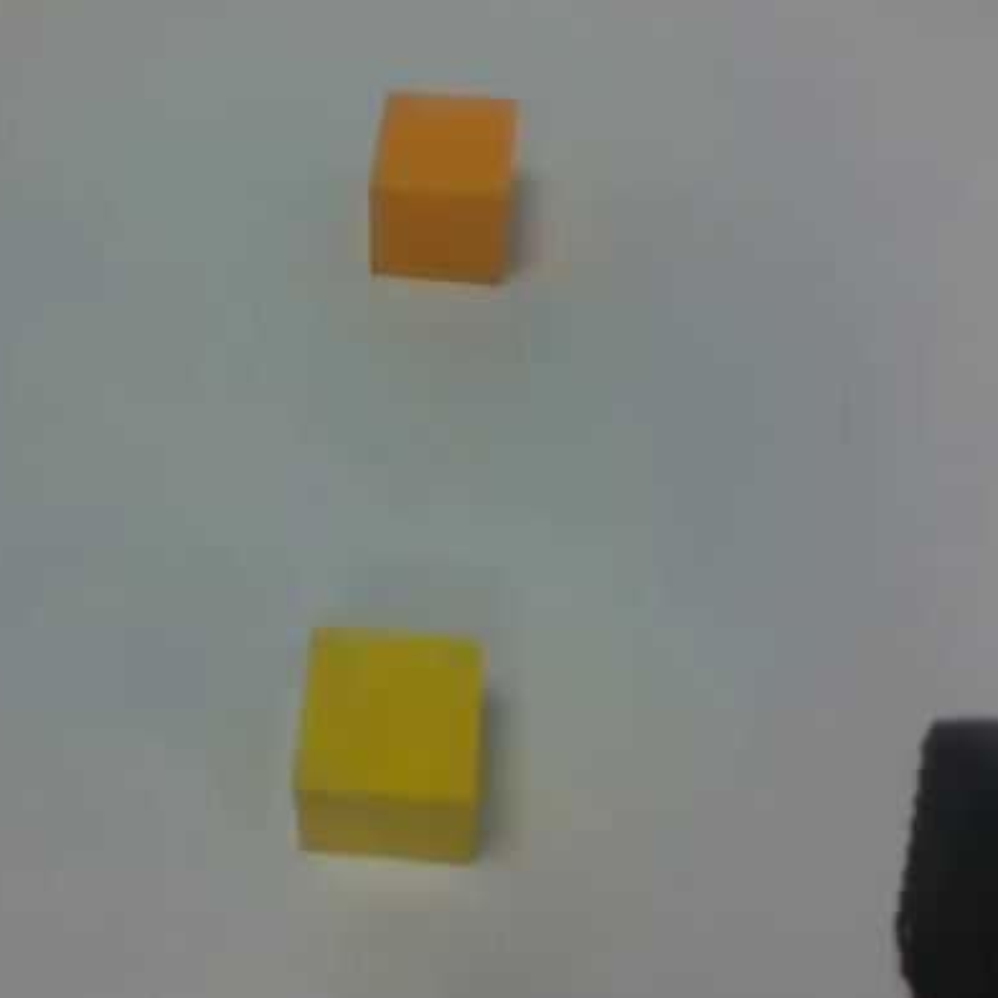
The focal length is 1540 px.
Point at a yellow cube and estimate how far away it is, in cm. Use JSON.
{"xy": [384, 778], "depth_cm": 31.1}
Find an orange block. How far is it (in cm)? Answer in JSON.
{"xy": [443, 168], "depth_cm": 41.6}
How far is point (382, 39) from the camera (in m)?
0.51
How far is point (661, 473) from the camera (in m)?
0.40
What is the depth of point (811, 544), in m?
0.39
